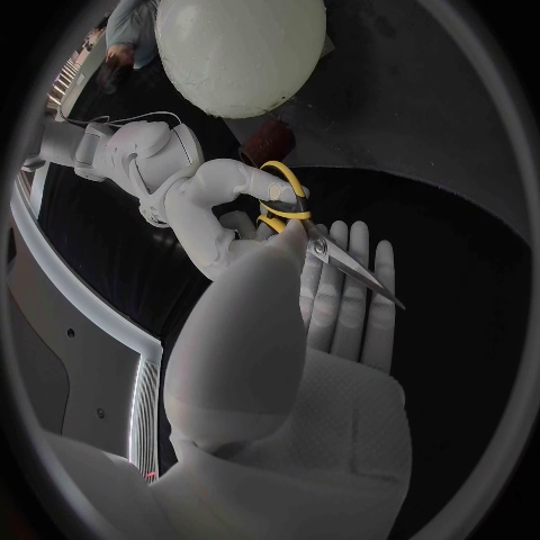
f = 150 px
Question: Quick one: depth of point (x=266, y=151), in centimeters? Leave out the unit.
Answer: 28.1

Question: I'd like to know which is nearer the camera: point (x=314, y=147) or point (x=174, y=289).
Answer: point (x=314, y=147)

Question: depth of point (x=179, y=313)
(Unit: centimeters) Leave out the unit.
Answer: 129.2

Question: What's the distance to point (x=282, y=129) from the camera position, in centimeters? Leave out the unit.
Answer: 27.5

